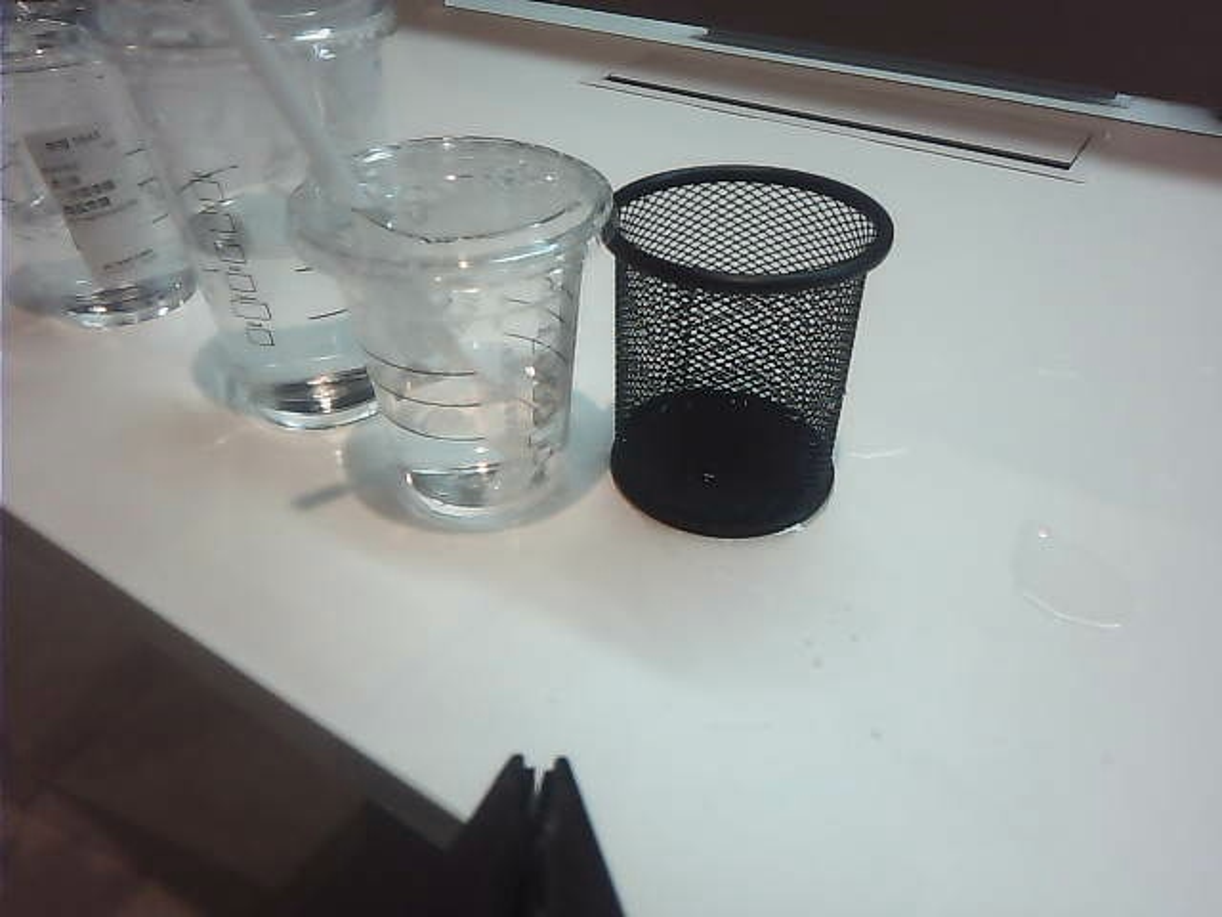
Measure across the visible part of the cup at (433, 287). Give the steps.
True size ≈ 11.0 cm
Edge pixels: (400, 469), (462, 138)
Size in pixels = sqrt((462 - 400)^2 + (469 - 138)^2) = 337 px
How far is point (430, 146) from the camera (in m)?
0.269
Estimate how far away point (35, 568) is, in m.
0.308
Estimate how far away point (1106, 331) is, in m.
0.412
